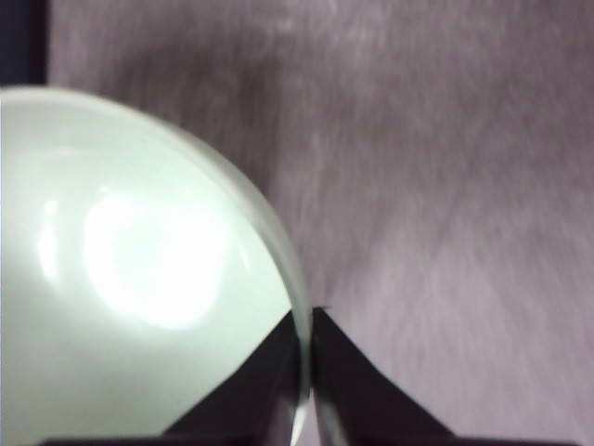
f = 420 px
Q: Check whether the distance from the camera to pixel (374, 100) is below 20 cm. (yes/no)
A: yes
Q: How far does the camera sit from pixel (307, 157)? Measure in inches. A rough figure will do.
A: 6 in
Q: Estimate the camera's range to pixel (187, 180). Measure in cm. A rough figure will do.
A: 14 cm
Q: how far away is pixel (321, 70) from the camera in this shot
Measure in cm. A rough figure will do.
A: 15 cm
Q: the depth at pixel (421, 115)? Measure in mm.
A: 154 mm
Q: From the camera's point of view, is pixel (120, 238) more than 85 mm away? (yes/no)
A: yes
